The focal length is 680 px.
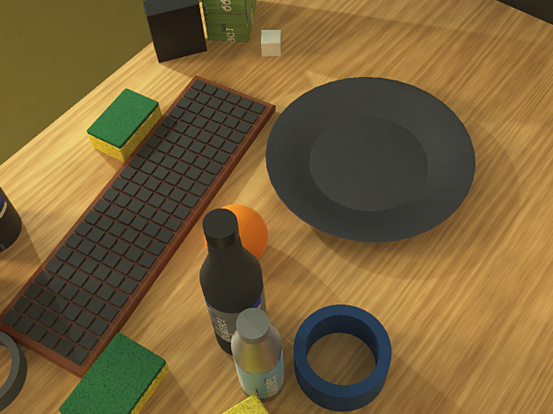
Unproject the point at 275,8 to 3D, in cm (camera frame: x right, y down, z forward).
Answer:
(-0.2, -30.9, 106.1)

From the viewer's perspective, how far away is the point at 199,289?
2.619 ft

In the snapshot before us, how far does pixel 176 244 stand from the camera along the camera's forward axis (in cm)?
81.9

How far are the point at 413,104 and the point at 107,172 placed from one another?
1.374 feet

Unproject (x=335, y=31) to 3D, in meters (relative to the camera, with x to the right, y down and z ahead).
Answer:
(0.088, -0.264, 1.027)

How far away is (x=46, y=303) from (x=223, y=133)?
310mm

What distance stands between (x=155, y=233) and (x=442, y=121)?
1.312 ft

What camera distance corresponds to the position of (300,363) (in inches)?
27.32

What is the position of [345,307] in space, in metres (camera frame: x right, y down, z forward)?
(0.073, 0.107, 0.726)

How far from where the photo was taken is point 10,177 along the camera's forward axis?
900mm

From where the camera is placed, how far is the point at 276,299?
0.787 meters

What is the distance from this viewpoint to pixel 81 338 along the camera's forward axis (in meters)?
0.755

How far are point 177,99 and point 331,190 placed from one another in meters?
0.256

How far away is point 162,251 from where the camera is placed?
81.2 cm

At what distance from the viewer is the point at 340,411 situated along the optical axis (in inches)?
28.02

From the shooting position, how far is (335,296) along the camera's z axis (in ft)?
2.581
